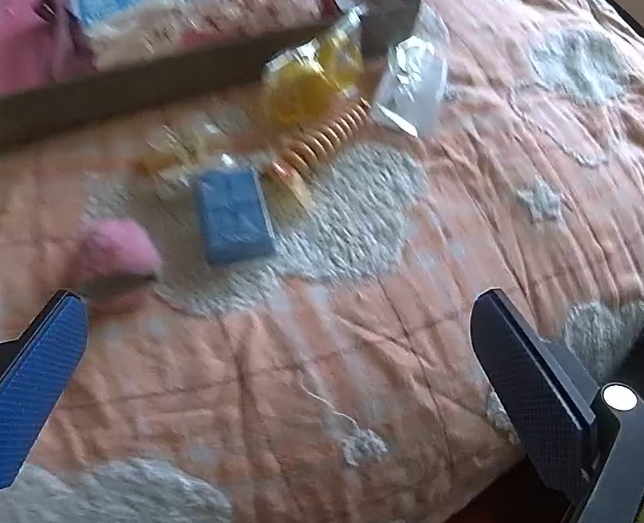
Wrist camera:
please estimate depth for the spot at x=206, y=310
20.6cm

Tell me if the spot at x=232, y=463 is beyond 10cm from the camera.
yes

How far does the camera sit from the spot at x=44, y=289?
19.2cm

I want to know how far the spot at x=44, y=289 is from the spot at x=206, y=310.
7.7cm

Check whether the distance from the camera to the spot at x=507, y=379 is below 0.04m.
no

